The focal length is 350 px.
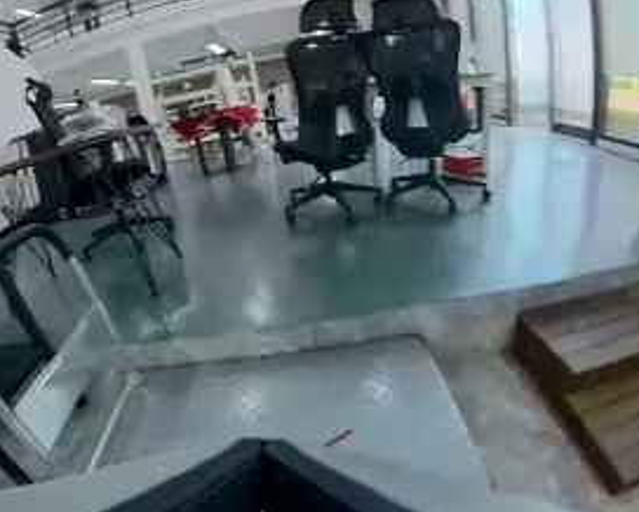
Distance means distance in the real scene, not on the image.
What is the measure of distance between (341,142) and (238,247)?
31.68 inches

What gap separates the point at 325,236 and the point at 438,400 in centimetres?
110.0

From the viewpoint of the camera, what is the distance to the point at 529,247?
4.968 feet

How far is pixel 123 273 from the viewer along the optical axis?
1767 mm

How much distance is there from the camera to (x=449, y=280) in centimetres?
135.1

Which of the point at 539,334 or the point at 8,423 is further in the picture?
the point at 539,334

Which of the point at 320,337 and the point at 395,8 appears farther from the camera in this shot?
the point at 395,8

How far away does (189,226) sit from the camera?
7.696 ft

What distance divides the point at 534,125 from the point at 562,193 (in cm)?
289.1

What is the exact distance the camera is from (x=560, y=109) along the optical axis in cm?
375.1

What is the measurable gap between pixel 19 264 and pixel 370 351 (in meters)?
2.691

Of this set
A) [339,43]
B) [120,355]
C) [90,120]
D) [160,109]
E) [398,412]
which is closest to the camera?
[398,412]

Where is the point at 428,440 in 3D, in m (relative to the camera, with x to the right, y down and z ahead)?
(0.295, 0.475, 0.860)

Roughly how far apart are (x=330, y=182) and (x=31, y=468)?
2131mm

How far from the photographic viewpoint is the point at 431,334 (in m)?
1.273

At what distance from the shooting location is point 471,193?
7.341 ft

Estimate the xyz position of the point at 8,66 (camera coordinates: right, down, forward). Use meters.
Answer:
(-3.719, -2.401, 3.075)

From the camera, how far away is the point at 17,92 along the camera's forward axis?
3.234 meters

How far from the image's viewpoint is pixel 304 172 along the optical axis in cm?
335.7

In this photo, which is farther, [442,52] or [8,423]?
[442,52]

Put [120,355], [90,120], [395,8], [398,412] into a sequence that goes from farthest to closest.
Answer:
[90,120] > [395,8] > [120,355] > [398,412]

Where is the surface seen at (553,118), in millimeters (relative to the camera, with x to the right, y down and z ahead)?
(2883, -1663, 3909)

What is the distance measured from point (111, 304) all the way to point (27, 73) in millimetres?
4386
